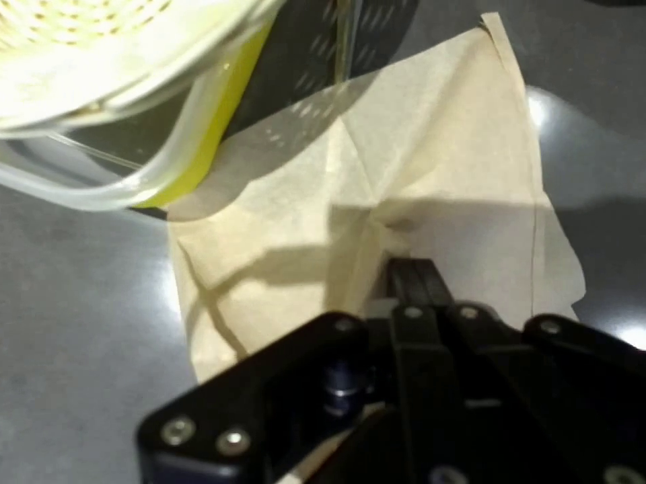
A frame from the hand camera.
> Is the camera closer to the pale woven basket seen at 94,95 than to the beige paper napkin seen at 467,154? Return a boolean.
true
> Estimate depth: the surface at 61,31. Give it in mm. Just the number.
155
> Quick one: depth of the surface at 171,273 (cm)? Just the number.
21.1
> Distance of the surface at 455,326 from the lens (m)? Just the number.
0.123
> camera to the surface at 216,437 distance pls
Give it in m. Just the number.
0.085
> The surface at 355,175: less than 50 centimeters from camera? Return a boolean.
true
